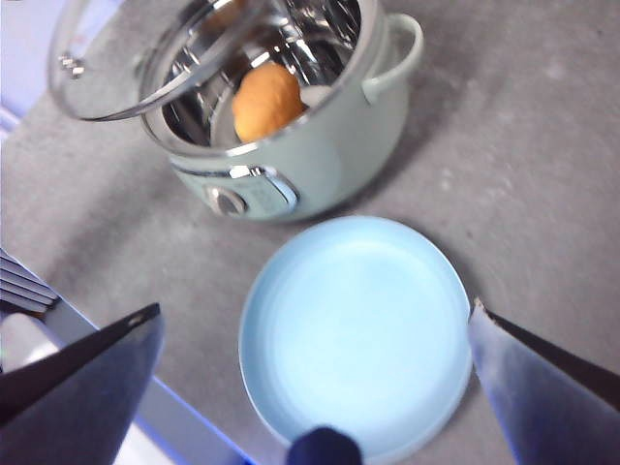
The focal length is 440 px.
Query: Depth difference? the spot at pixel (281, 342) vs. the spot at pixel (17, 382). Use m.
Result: I'd say 0.318 m.
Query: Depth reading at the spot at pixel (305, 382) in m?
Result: Looks like 0.377 m.
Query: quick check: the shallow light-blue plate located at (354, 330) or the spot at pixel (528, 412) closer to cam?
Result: The spot at pixel (528, 412) is in front.
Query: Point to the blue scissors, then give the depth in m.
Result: I can't see the blue scissors here.
